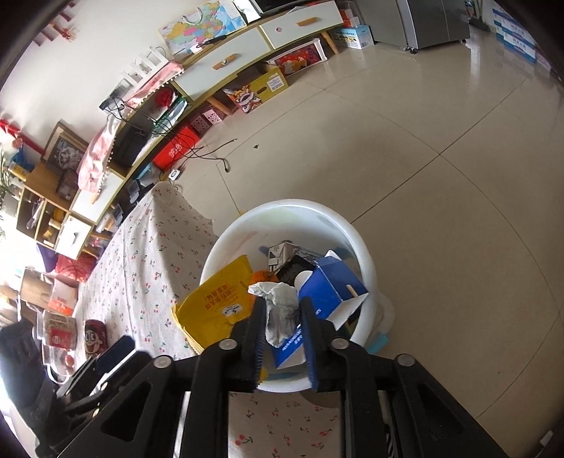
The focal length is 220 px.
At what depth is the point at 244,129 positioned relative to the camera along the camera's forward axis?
2.880ft

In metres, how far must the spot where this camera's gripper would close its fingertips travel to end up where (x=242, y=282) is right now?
0.116

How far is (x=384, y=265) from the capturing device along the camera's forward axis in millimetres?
449

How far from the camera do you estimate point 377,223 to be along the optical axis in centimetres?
48.8

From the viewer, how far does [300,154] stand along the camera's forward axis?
2.195 feet

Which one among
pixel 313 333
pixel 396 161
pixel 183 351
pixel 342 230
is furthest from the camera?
pixel 396 161

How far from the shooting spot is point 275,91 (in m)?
0.878

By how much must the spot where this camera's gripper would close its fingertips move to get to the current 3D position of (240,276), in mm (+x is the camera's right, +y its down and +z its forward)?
(-49, -5, 110)

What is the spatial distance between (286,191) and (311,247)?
400 mm

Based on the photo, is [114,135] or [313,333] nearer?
[313,333]

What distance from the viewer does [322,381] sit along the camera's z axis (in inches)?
2.44

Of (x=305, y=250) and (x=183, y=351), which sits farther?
(x=305, y=250)

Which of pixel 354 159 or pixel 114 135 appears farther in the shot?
pixel 114 135

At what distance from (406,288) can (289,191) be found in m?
0.419

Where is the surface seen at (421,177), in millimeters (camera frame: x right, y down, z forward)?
(365, -188, 472)

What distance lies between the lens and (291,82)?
90.1 cm

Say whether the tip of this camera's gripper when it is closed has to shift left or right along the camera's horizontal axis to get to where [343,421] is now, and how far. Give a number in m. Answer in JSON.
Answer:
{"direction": "right", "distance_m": 0.016}

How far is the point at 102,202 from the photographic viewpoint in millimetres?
907

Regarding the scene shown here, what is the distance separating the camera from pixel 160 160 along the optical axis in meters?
1.002

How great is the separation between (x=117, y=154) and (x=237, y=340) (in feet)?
4.216

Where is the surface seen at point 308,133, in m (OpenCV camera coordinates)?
(0.087, -0.406, 0.692)

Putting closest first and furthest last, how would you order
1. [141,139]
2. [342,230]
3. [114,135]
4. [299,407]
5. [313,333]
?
[313,333] < [342,230] < [299,407] < [114,135] < [141,139]

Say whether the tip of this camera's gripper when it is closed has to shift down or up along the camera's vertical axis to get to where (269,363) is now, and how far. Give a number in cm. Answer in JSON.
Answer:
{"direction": "down", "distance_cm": 7.3}

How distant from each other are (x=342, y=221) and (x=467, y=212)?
457 mm

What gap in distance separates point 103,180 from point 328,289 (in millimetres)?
1268

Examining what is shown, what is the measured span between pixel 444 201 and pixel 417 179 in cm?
9.5

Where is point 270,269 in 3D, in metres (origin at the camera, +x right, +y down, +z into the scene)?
(-0.017, 0.027, 0.280)
